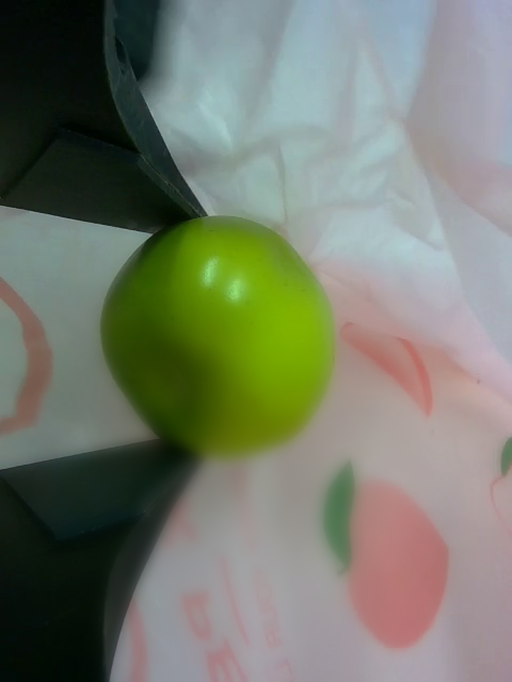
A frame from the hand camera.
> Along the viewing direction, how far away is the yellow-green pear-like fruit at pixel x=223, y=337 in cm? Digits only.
10.9
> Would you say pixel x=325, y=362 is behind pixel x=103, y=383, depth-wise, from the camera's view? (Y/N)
N.
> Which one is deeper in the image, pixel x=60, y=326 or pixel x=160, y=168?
pixel x=60, y=326
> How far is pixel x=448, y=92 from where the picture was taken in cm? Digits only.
29.7
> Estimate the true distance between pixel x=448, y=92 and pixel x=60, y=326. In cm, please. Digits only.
30.3
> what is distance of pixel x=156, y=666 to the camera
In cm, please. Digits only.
15.4
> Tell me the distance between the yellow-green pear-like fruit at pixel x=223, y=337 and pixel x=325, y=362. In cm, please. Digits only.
3.4
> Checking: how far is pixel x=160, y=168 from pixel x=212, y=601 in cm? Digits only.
16.5
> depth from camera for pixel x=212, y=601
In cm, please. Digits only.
17.1
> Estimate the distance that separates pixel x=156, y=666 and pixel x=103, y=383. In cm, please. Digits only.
11.7
